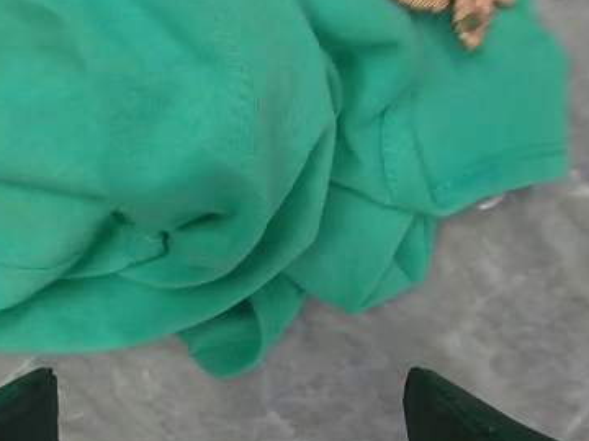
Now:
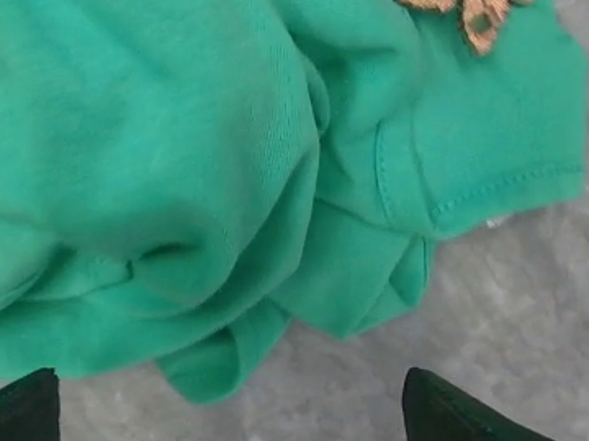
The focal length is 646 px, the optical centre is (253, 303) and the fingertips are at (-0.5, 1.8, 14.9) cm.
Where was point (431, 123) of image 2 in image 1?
[428, 111]
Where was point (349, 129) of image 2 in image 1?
[358, 115]
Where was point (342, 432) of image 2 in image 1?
[353, 405]
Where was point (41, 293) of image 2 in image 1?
[82, 270]
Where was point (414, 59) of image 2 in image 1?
[413, 54]
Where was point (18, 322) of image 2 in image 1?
[60, 298]
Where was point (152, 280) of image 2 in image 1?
[188, 249]
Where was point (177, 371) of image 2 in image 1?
[201, 347]
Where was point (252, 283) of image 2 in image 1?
[275, 253]
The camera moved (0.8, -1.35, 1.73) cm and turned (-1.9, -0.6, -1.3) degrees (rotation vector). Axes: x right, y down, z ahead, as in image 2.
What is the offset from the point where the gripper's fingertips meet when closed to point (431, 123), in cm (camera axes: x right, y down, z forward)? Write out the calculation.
Same point in image 1: (428, 111)
Lens distortion: small
With the camera's turn undone = (428, 111) rotated by (1.9, 0.6, 1.3) degrees = (442, 91)
Shift in y = 91 - 123 = -32 px
Pixels from centre = 91 - 303 = -212 px
Depth = (focal length × move down - pixels from centre × move ahead) / shift = (646 × (-1.35) - (-212) × 1.73) / (-32) = (-872.1 - (-366.76)) / (-32) = -505.34 / (-32) = 15.8 cm
Right of the camera = (x - centre x) × depth / focal length = (431 - 253) × 15.8 / 646 = 4.4 cm
Down from the camera = (y - centre y) × depth / focal length = (123 - 303) × 15.8 / 646 = -4.4 cm
Offset = (right, down, depth) - fingertips = (4.4, -4.4, 15.8) - (-0.5, 1.8, 14.9) = (4.9, -6.2, 0.9) cm
Would closing now pinch that exact spot? no
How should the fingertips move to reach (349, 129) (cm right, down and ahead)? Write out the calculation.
Same point in image 1: (358, 115)
Lens distortion: small
With the camera's turn undone = (358, 115) rotated by (1.9, 0.6, 1.3) degrees = (371, 94)
Shift in y = 94 - 129 = -35 px
Pixels from centre = 94 - 303 = -209 px
Depth = (focal length × move down - pixels from centre × move ahead) / shift = (646 × (-1.35) - (-209) × 1.73) / (-35) = (-872.1 - (-361.57)) / (-35) = -510.53 / (-35) = 14.6 cm
Right of the camera = (x - centre x) × depth / focal length = (349 - 253) × 14.6 / 646 = 2.2 cm
Down from the camera = (y - centre y) × depth / focal length = (129 - 303) × 14.6 / 646 = -3.9 cm
Offset = (right, down, depth) - fingertips = (2.2, -3.9, 14.6) - (-0.5, 1.8, 14.9) = (2.7, -5.7, -0.3) cm
Would closing now pinch that exact spot? no
